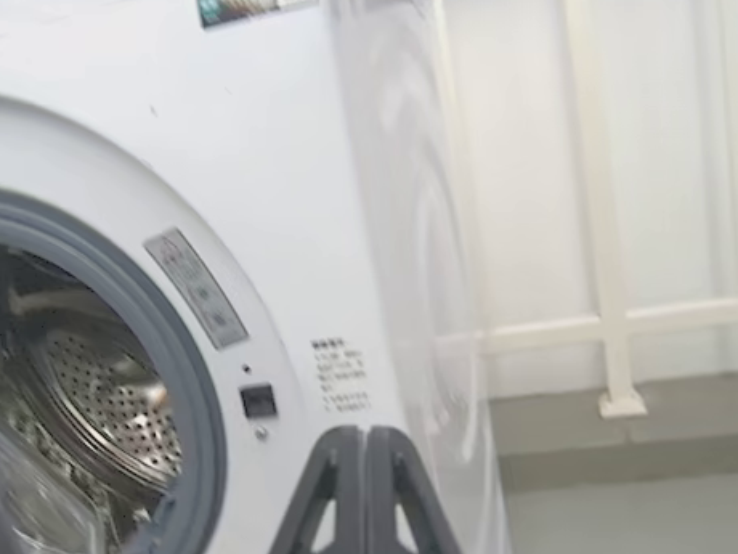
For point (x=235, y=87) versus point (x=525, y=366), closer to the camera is point (x=235, y=87).
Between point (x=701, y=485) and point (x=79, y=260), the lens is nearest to point (x=79, y=260).
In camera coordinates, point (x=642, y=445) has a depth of 1.194 m.
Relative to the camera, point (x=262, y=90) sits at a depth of 0.435 m.
